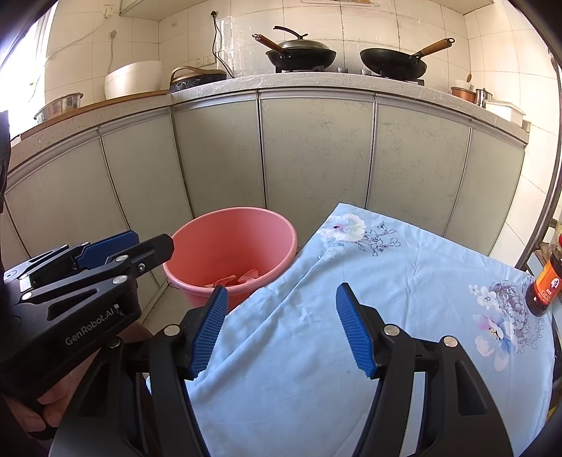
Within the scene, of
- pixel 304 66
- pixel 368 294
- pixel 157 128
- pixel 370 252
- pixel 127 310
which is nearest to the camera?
pixel 127 310

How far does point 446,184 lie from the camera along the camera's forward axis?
2.093 feet

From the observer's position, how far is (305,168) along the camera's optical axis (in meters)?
0.756

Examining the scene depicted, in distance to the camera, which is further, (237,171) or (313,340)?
(237,171)

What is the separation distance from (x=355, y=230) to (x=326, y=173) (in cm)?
45.0

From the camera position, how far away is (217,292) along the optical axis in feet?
0.343

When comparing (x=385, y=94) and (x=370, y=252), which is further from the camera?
(x=385, y=94)

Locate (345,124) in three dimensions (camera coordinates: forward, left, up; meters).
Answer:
(0.633, -0.212, 0.353)

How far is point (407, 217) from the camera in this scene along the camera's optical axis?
762 millimetres

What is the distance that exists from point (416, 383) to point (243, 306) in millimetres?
214

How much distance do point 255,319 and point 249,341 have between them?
29 mm

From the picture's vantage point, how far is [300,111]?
0.643 meters

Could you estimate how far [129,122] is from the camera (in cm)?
51.9

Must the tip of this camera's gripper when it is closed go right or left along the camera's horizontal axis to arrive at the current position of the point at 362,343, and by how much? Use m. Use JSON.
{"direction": "right", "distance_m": 0.031}

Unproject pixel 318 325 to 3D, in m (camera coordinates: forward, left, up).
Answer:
(0.222, -0.041, -0.104)

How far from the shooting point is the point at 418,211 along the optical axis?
0.735 meters

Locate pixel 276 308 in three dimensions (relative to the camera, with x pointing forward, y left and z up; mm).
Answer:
(240, 5, -88)

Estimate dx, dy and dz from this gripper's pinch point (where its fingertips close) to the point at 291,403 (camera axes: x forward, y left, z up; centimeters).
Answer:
(2.2, -0.7, -11.8)

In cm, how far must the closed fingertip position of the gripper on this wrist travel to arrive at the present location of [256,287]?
14.0

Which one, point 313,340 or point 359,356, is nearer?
point 359,356

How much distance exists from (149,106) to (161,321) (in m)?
0.818

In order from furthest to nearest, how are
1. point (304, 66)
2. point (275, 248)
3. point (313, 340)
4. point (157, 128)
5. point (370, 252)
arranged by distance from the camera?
point (304, 66) → point (157, 128) → point (275, 248) → point (370, 252) → point (313, 340)

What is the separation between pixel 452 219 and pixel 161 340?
100.4 cm

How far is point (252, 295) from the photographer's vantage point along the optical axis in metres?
0.252

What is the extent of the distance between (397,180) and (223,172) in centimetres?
67.2

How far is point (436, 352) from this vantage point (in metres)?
0.058

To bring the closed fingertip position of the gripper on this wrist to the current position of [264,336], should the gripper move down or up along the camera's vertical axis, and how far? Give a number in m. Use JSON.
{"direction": "down", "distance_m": 0.074}
